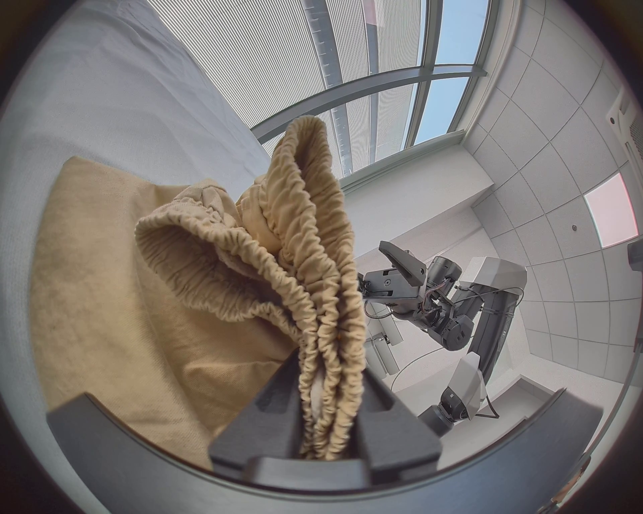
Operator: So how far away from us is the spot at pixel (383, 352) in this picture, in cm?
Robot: 201.6 cm
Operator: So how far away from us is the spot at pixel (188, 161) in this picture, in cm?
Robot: 21.5 cm
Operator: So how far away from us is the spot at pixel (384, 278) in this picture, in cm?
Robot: 25.1 cm
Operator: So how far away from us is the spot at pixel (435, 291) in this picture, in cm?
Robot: 25.6 cm
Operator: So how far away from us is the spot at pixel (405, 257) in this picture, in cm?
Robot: 17.9 cm
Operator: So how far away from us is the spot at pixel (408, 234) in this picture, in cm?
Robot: 195.6 cm
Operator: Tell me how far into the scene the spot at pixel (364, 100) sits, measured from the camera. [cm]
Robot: 106.7 cm
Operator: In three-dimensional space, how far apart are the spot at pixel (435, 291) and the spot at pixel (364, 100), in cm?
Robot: 155.0 cm
